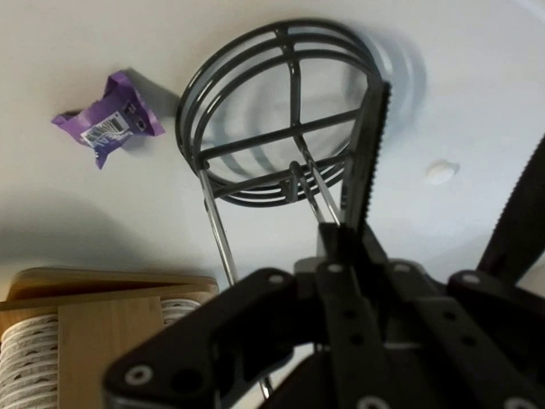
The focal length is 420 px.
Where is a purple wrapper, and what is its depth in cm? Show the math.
Location: (120, 118)
Opposite edges: (81, 144), (143, 99)
Apparent span = √((143 − 81)² + (144 − 99)²) = 77 px
Physical span ≈ 5.1 cm
Distance = focal length × physical span ÷ apparent span = 420 × 5.1 ÷ 77 = 27.8 cm
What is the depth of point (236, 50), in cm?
28.0
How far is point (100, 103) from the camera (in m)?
0.263
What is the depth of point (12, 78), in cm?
25.2
